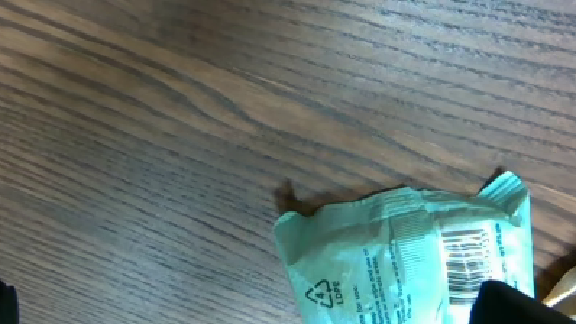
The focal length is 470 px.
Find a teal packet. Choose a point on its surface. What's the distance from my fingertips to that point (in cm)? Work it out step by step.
Where the fingertips would meet: pixel (229, 303), depth: about 9.5 cm
Teal packet: pixel (392, 256), depth: about 14.6 cm
Forward = object depth - fingertip depth = 14.6 - 9.5 = 5.1 cm
Right of the fingertips: about 5.0 cm
Down from the fingertips: about 0.4 cm
Straight-line distance = sqrt(forward^2 + right^2 + down^2) = sqrt(5.1^2 + 5.0^2 + 0.4^2) = 7.2 cm
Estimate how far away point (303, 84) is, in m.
0.155
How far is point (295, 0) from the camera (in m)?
0.148
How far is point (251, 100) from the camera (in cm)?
15.9
